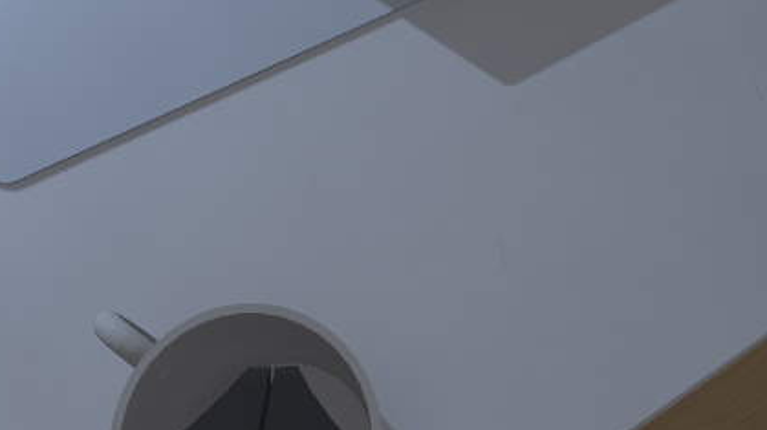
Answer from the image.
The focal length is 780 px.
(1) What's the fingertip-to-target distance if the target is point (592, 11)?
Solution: Roughly 12.5 inches
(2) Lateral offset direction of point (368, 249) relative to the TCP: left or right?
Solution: Right
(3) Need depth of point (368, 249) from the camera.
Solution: Roughly 14.0 inches
